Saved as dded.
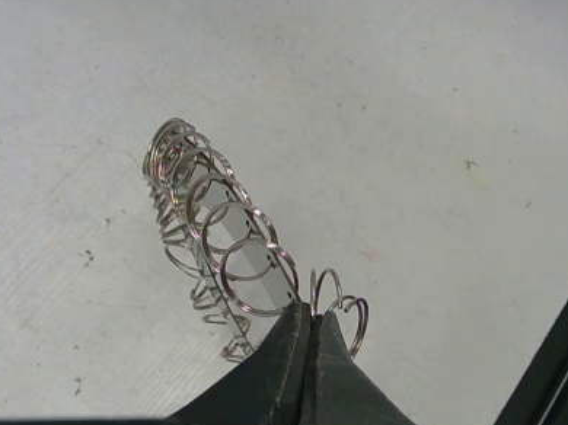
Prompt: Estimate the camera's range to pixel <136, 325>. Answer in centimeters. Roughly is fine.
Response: 35

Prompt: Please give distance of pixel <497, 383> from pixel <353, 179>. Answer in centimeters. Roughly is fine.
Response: 16

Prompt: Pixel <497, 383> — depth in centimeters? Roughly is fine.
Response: 34

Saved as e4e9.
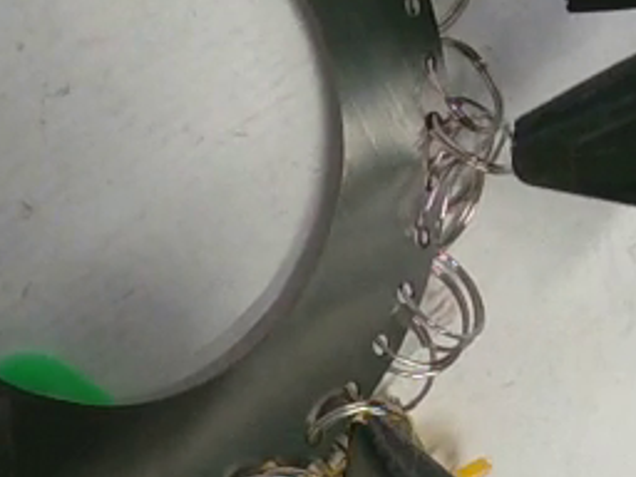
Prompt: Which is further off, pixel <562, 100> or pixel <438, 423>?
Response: pixel <438, 423>

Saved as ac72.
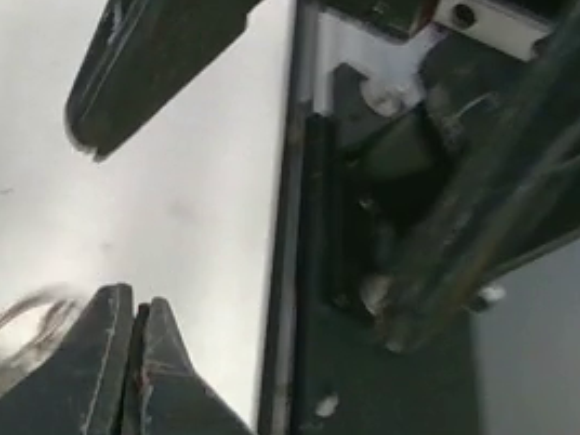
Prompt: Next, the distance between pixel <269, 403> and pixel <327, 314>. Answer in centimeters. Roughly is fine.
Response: 7

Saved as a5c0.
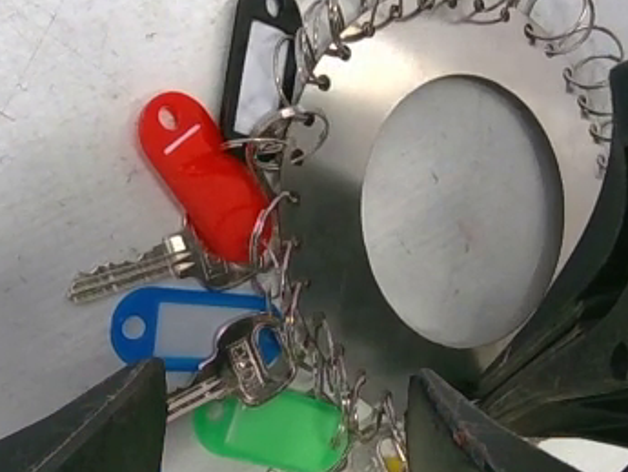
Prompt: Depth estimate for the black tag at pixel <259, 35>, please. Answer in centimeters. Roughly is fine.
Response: 20

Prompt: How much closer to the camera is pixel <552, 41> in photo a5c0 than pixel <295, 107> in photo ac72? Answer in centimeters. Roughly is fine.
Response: 29

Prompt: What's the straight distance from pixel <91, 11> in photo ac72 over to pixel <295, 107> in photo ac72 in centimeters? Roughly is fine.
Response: 15

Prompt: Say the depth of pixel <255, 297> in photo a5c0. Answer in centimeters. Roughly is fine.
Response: 20

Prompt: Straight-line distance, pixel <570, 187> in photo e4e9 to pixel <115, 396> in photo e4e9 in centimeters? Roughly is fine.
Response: 9

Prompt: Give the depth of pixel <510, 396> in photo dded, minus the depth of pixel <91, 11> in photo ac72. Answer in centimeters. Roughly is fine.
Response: -11

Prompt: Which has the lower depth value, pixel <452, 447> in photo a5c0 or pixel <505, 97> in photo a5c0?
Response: pixel <452, 447> in photo a5c0

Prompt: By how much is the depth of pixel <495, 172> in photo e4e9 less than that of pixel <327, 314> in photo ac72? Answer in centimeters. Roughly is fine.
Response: 25

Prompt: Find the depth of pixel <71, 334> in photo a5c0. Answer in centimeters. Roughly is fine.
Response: 18

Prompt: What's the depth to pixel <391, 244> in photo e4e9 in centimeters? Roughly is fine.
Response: 20

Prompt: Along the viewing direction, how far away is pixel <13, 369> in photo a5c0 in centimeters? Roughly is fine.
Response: 17

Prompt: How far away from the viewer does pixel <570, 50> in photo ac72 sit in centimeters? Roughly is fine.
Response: 14

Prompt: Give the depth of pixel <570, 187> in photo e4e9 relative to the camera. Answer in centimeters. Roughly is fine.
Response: 18

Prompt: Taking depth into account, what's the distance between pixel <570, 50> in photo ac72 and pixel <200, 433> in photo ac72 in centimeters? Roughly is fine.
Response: 9

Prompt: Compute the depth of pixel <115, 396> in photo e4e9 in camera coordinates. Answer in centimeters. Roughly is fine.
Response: 17

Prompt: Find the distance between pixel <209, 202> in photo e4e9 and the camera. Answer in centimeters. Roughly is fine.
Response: 18

